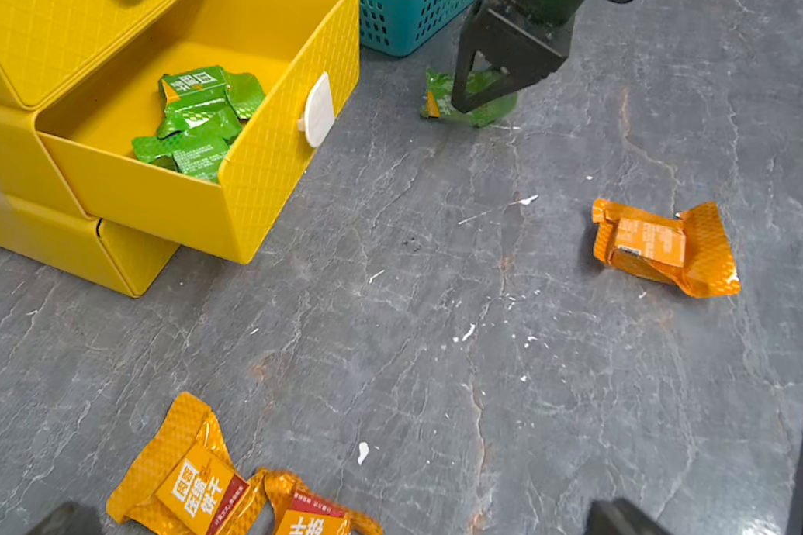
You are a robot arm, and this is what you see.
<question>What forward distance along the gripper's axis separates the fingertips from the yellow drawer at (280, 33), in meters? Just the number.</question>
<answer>0.348</answer>
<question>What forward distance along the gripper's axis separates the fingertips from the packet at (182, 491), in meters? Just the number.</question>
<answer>0.120</answer>
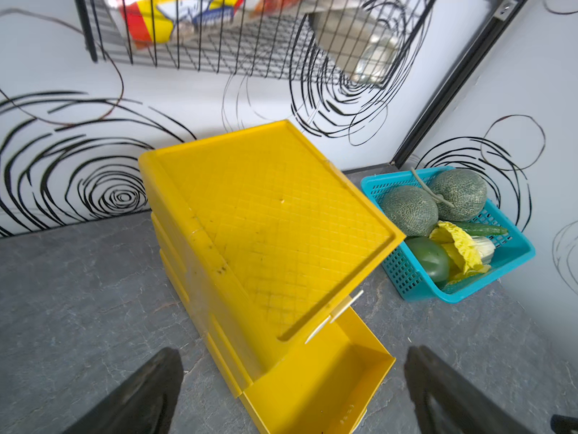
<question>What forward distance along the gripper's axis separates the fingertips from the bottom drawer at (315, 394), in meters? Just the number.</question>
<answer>0.141</answer>
